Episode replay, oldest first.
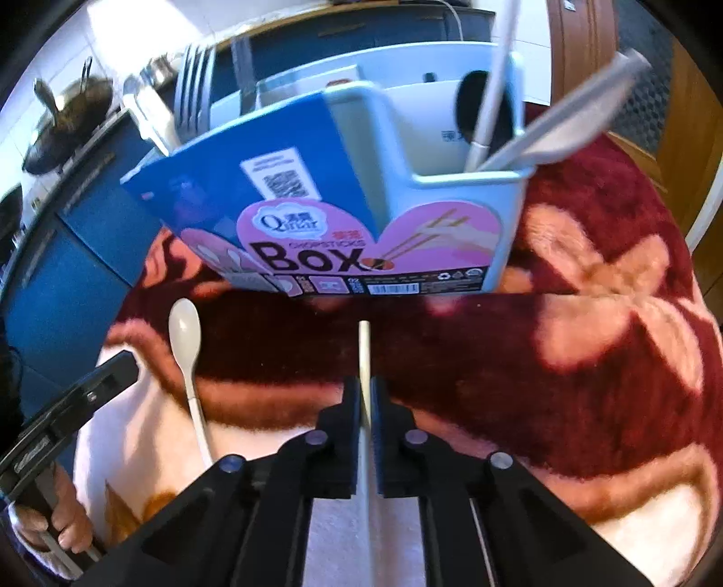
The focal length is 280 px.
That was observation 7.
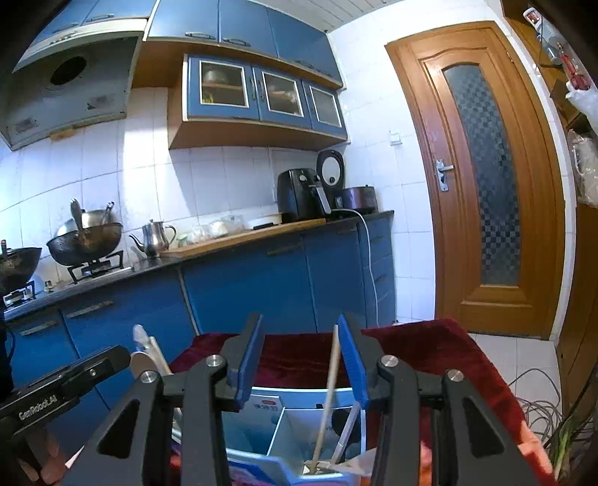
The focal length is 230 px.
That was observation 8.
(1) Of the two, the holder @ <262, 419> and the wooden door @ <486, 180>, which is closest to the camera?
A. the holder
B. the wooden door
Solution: A. the holder
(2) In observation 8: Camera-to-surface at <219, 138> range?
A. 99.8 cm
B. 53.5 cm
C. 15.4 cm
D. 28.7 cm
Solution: A. 99.8 cm
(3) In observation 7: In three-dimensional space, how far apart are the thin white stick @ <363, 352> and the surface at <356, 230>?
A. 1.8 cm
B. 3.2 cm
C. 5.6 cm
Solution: C. 5.6 cm
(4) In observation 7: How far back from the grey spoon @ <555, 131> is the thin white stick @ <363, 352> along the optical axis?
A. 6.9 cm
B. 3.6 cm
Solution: A. 6.9 cm
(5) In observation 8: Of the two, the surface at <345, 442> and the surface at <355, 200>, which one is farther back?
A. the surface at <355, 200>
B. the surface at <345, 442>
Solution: A. the surface at <355, 200>
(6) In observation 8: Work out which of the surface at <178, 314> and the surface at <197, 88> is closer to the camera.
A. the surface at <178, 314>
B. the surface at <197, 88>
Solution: A. the surface at <178, 314>
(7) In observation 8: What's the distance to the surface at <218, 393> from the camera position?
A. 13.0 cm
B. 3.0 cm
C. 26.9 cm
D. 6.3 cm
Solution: D. 6.3 cm
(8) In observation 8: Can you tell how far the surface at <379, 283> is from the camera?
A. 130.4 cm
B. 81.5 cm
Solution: A. 130.4 cm
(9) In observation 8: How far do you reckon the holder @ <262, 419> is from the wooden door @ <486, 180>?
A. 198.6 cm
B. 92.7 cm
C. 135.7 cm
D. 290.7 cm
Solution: C. 135.7 cm
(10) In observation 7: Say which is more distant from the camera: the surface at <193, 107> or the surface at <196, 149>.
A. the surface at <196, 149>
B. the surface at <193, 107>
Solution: B. the surface at <193, 107>
